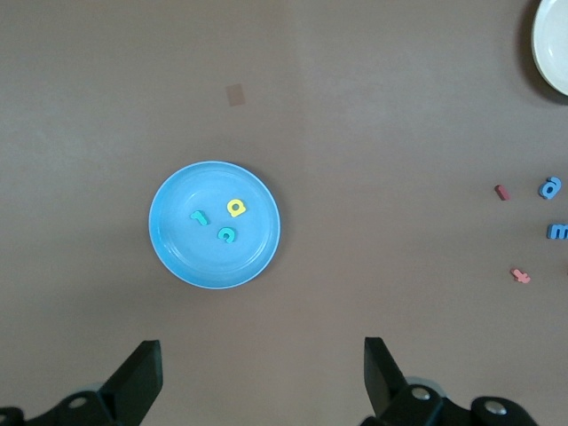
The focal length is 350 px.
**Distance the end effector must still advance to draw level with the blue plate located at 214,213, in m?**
0.373 metres

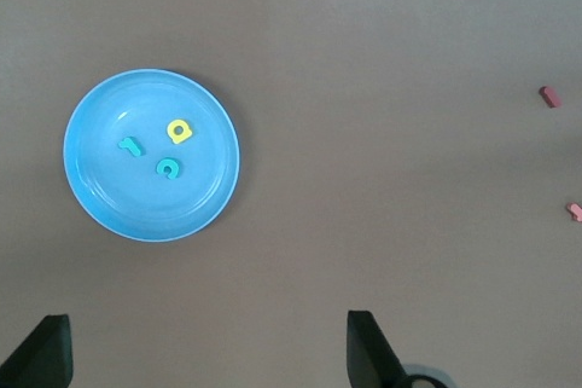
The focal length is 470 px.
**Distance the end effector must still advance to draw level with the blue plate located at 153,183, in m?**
0.382 metres

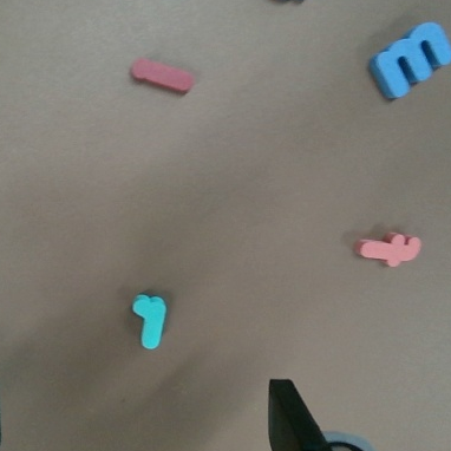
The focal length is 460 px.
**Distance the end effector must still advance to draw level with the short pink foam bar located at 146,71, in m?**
0.054 metres

